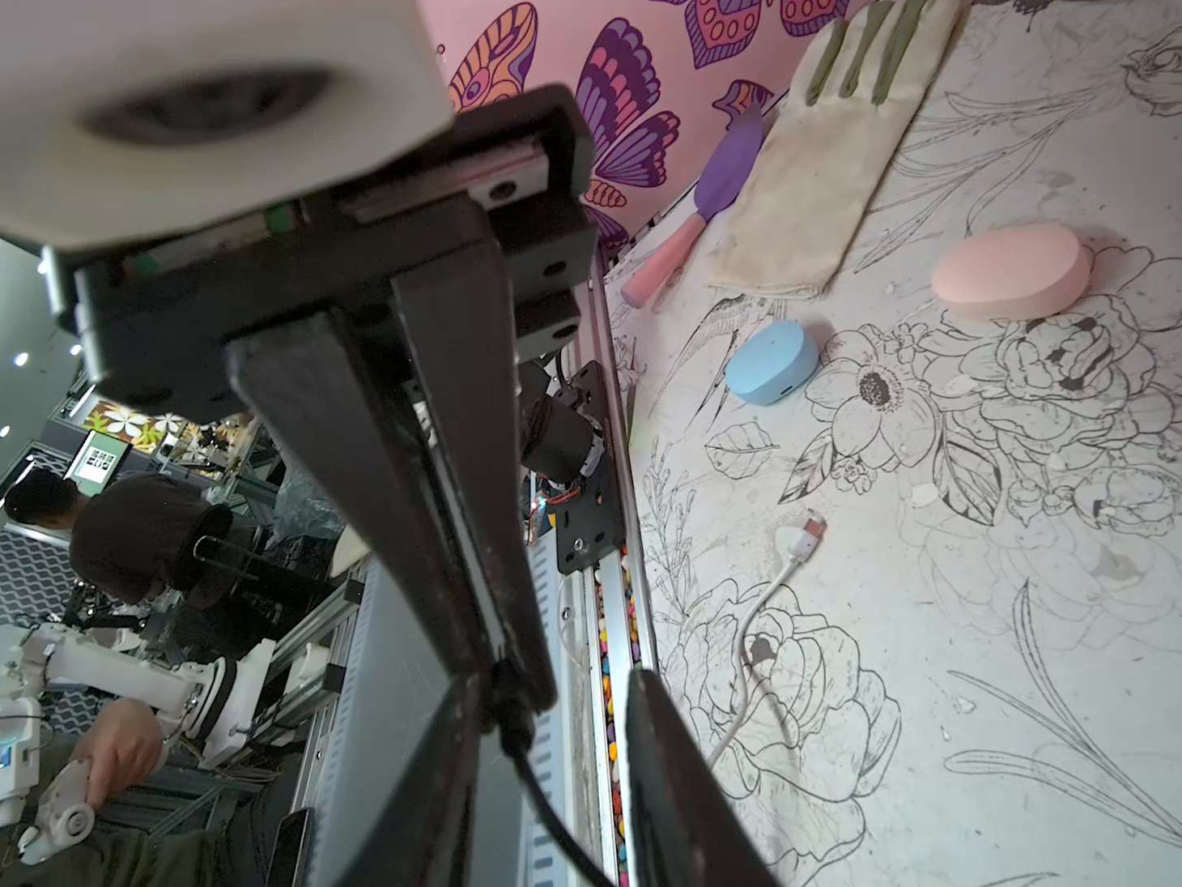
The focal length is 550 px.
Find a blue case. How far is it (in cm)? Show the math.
Location: (771, 364)
Endpoints: (753, 335), (789, 392)
Size in pixels = sqrt((789 - 753)**2 + (392 - 335)**2) = 67 px
Actual size ~ 4.3 cm
Distance from the camera = focal length * actual size / size in pixels = 550 * 4.3 / 67 = 35.3 cm
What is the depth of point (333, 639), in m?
0.818
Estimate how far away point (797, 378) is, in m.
0.351
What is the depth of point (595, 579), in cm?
43.4
